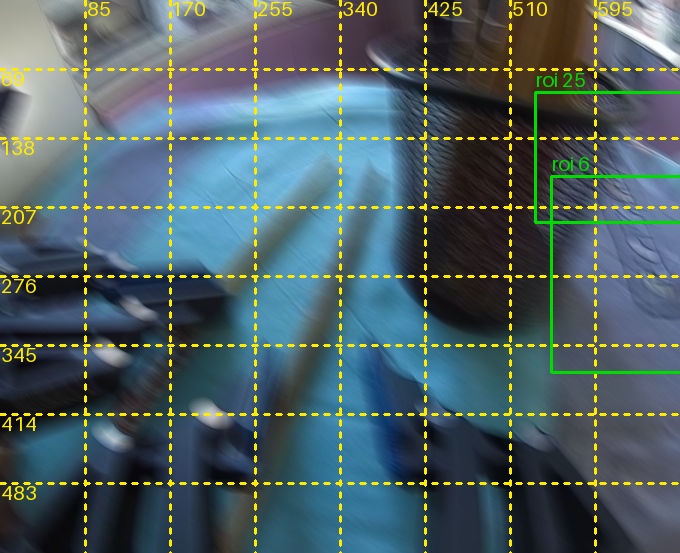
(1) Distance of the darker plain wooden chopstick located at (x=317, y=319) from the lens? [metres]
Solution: Roughly 0.142 m
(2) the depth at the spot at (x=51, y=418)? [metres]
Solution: Roughly 0.058 m
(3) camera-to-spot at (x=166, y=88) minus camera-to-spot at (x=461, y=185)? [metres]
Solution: Roughly 0.490 m
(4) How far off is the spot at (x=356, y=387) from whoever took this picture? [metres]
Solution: Roughly 0.123 m
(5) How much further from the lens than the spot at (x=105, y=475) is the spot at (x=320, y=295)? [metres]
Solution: Roughly 0.101 m
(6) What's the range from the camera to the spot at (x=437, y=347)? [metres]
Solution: Roughly 0.128 m
